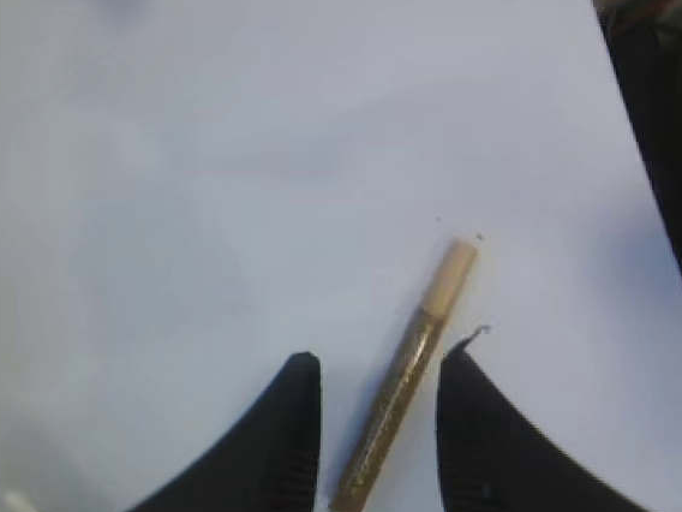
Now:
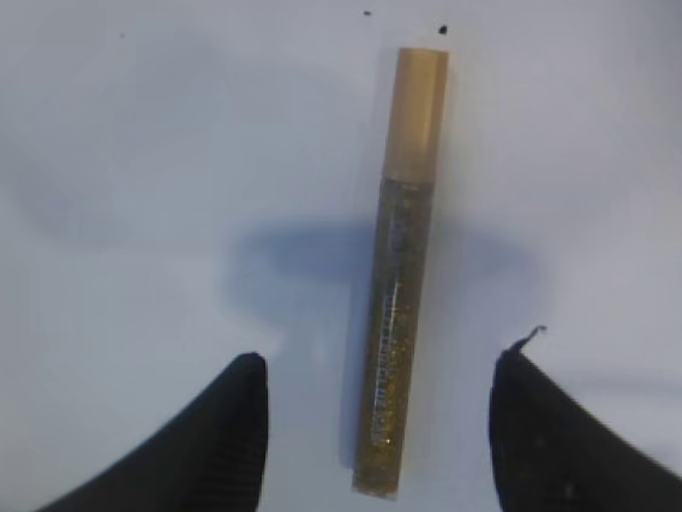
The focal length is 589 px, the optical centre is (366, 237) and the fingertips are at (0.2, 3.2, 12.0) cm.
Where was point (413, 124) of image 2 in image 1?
[446, 282]
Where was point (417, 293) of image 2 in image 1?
[415, 385]
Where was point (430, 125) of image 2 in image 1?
[456, 286]
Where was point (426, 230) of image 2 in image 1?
[433, 347]
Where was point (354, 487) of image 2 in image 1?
[328, 508]
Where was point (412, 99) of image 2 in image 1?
[450, 268]
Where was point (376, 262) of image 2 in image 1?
[396, 357]
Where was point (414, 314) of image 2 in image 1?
[408, 400]
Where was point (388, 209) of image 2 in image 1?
[415, 327]
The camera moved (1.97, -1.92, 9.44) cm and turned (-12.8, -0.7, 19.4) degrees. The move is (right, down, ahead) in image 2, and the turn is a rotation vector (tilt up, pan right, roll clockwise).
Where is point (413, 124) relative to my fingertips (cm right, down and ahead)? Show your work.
Match in image 1: (446, 282)
Lens distortion: small
With the camera's turn undone = (446, 282) rotated by (12.8, 0.7, -19.4) degrees = (443, 121)
Shift in x = 443 - 413 = 30 px
Pixels from centre = 443 - 366 = 77 px
Depth = (focal length × move right - pixels from centre × move ahead) / shift = (589 × 1.97 - 77 × 9.44) / 30 = (1160.33 - 726.88) / 30 = 433.45 / 30 = 14.4 cm
Right of the camera = (x - centre x) × depth / focal length = (413 - 366) × 14.4 / 589 = 1.1 cm
Down from the camera = (y - centre y) × depth / focal length = (124 - 237) × 14.4 / 589 = -2.8 cm
From the fingertips = (right, down, depth) - fingertips = (1.1, -2.8, 14.4) - (0.2, 3.2, 12.0) = (0.9, -6.0, 2.4) cm
Would closing now pinch that exact spot? no
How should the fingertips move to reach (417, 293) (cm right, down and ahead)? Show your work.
Match in image 1: (415, 385)
Lens distortion: small
With the camera's turn undone = (415, 385) rotated by (12.8, 0.7, -19.4) degrees = (444, 228)
Shift in y = 228 - 293 = -65 px
Pixels from centre = 228 - 237 = -9 px
Depth = (focal length × move down - pixels from centre × move ahead) / shift = (589 × (-1.92) - (-9) × 9.44) / (-65) = (-1130.88 - (-84.96)) / (-65) = -1045.92 / (-65) = 16.1 cm
Right of the camera = (x - centre x) × depth / focal length = (417 - 366) × 16.1 / 589 = 1.4 cm
Down from the camera = (y - centre y) × depth / focal length = (293 - 237) × 16.1 / 589 = 1.5 cm
From the fingertips = (right, down, depth) - fingertips = (1.4, 1.5, 16.1) - (0.2, 3.2, 12.0) = (1.2, -1.7, 4.1) cm
Would closing now pinch that exact spot? no
